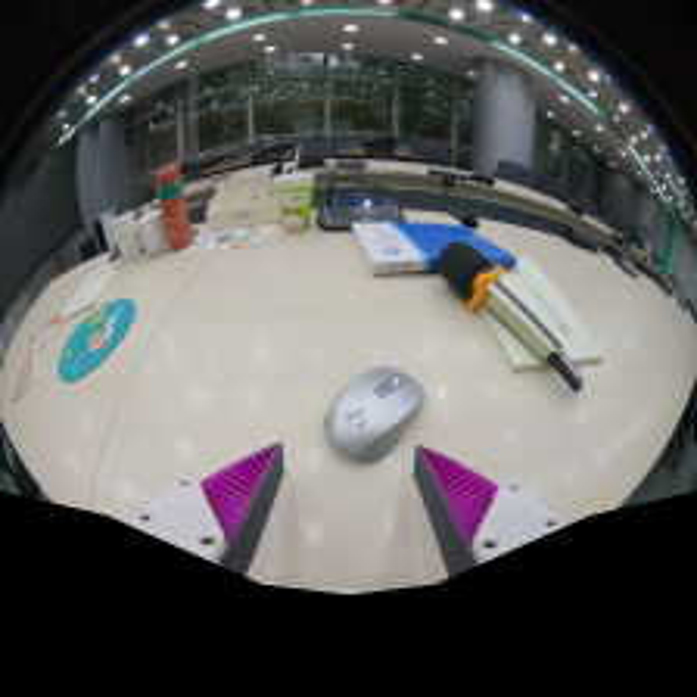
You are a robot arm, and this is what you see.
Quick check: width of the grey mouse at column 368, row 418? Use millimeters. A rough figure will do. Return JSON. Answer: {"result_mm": 55}
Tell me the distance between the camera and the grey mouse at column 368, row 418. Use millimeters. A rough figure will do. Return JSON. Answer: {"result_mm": 205}
